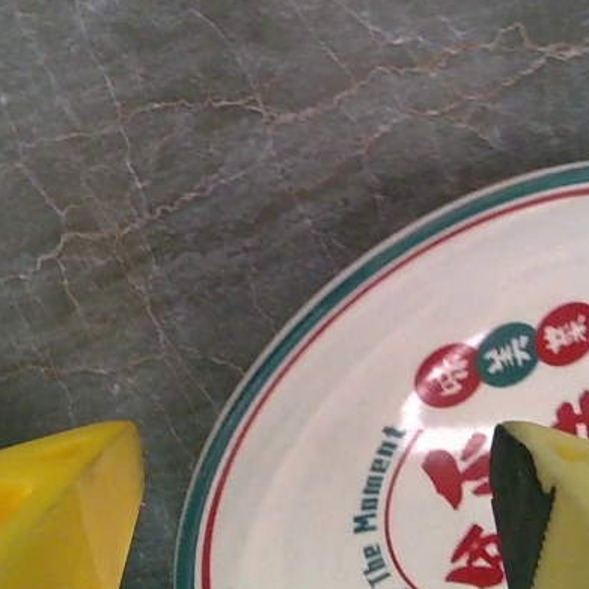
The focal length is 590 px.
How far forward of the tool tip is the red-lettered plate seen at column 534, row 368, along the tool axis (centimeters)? 4.2 cm
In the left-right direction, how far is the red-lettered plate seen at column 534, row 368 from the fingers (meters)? right: 0.052 m
